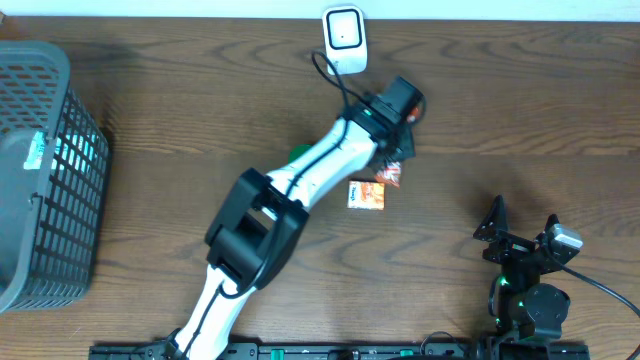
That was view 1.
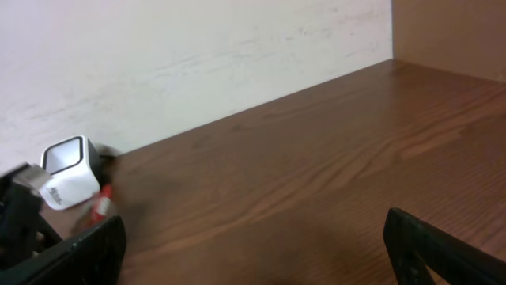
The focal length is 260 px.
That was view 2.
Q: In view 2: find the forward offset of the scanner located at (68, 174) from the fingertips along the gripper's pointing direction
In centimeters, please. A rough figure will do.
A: 29 cm
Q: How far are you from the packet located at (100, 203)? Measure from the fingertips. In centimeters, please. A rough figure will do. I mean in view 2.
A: 42 cm
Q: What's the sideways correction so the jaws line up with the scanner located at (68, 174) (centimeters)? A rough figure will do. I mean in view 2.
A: left 31 cm
